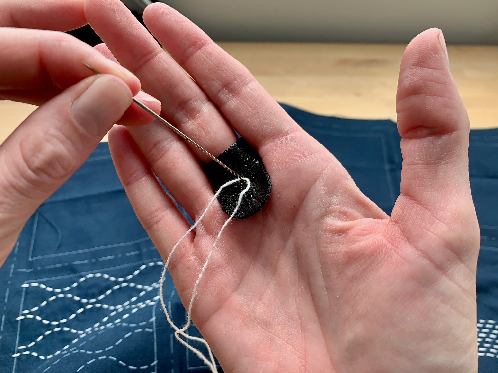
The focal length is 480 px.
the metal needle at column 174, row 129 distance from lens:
12 centimeters
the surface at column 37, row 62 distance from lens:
10 centimeters
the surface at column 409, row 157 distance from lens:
11 centimeters
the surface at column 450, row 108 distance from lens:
10 centimeters
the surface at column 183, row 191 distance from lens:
13 centimeters
